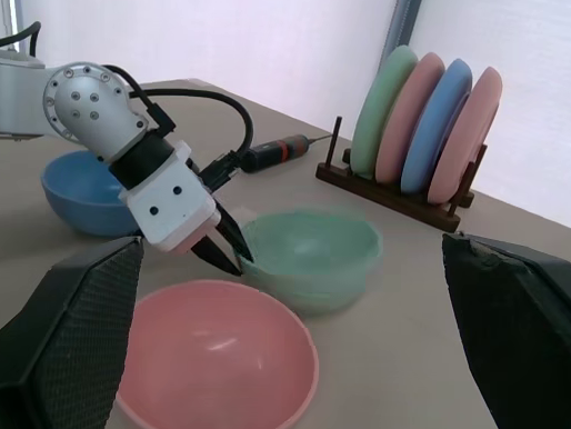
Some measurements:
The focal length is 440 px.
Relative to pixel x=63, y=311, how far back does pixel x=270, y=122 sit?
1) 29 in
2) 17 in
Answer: 1
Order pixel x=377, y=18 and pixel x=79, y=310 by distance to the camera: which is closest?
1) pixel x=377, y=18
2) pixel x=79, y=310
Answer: 2
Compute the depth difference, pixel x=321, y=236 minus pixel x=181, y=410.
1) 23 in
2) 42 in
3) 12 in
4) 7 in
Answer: 4
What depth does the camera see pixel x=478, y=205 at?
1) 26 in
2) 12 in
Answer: 1
